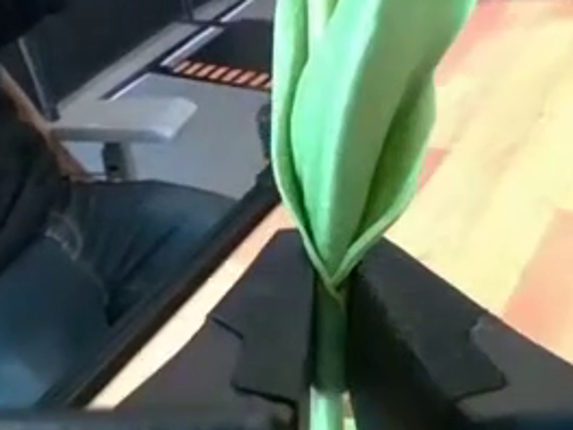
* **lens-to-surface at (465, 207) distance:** 51.8 cm
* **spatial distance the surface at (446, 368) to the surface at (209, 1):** 319.8 cm
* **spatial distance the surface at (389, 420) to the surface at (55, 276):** 75.3 cm
